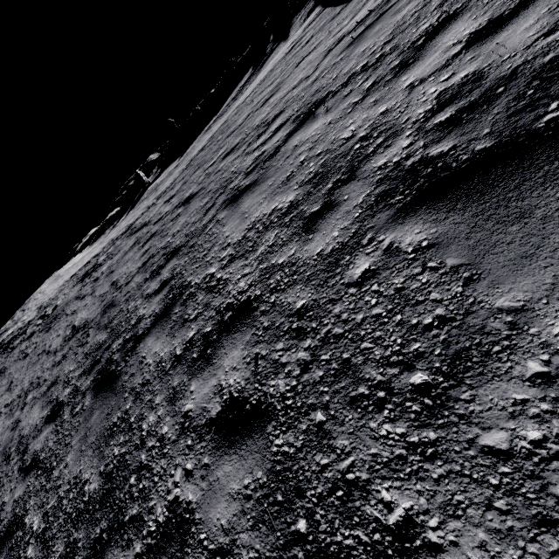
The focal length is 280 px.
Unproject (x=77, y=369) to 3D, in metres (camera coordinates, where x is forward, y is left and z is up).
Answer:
(6.81, 4.93, -2.18)

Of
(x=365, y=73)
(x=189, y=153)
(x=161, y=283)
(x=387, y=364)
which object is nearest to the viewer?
(x=387, y=364)

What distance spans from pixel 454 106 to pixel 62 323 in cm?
1511

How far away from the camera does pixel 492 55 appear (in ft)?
7.70

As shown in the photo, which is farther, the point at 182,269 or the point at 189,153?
the point at 189,153

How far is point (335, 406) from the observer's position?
164 cm

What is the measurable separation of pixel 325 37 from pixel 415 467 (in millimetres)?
10987

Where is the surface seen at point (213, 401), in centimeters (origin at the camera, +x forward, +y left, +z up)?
(247, 58, -108)

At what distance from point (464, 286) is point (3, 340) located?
101 feet

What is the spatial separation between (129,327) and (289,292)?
14.8 feet

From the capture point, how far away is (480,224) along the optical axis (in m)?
1.60

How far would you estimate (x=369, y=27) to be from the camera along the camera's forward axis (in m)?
5.55

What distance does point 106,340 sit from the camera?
6.41 meters

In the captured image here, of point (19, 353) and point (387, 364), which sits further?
point (19, 353)

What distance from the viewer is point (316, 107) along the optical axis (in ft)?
16.3

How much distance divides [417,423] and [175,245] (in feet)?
21.1

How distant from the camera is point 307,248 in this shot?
2699mm

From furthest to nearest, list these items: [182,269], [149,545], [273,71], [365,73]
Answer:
[273,71] > [182,269] > [365,73] > [149,545]

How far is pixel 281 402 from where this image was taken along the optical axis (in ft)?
6.35

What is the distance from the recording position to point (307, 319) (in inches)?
85.5

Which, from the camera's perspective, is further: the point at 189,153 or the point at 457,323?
the point at 189,153

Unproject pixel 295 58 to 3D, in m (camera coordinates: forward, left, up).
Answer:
(10.44, -0.60, 8.24)

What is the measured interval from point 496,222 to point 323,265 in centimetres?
119
